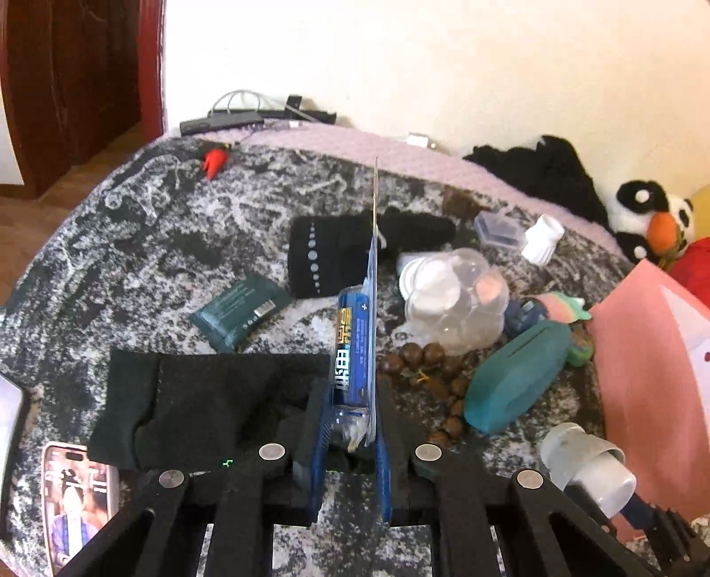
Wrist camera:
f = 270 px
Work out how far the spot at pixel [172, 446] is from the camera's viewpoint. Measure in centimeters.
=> 17.6cm or so.
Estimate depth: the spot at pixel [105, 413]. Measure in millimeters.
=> That's 176mm.
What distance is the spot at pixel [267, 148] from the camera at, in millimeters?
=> Close to 478mm.
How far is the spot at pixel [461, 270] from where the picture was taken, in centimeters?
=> That's 29.2cm.
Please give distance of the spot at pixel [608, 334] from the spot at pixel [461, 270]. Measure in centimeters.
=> Roughly 23.6cm.
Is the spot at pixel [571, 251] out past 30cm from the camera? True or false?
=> True.
